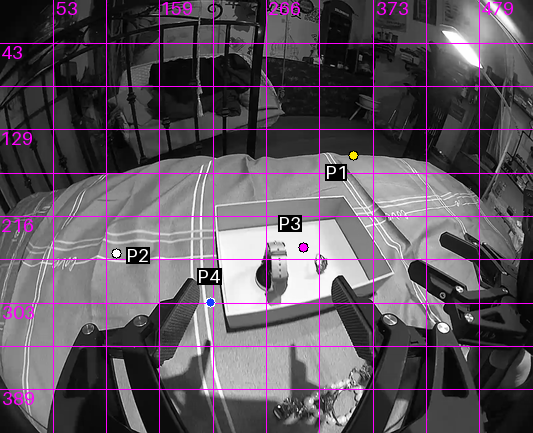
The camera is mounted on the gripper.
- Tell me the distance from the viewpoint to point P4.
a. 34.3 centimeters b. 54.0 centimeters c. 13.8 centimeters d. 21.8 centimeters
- d
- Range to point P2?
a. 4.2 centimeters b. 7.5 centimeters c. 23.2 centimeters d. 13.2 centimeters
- c
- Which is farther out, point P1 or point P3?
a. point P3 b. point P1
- b
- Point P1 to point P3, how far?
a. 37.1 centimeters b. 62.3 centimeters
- a
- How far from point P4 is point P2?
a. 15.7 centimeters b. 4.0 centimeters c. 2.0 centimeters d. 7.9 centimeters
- a
